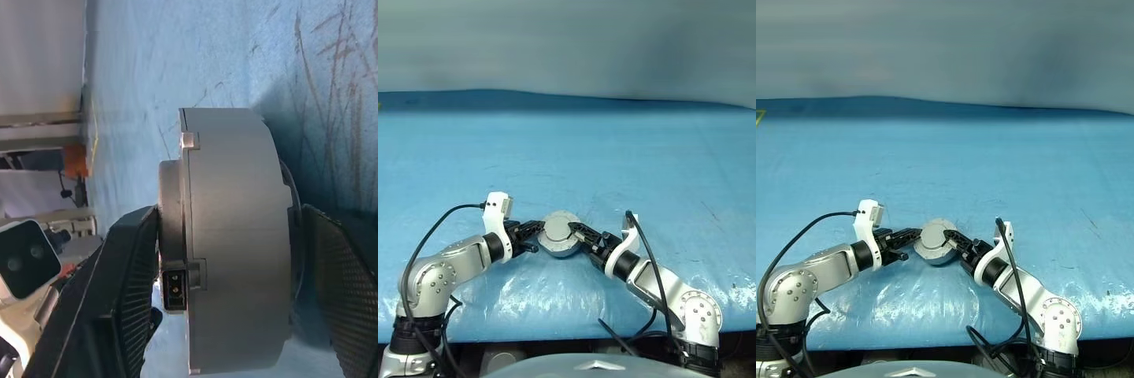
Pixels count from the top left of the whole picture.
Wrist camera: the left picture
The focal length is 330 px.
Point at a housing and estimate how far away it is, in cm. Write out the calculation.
Position in the image: (233, 237)
Endpoints: (160, 241), (288, 241)
Size in the image = 288 - 160 = 128 px
Physical size ~ 3.6 cm
Depth = focal length * physical size / size in the image = 330 * 3.6 / 128 = 9.3 cm
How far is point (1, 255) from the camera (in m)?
0.18
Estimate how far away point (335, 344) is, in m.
0.08
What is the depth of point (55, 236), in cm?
23.7
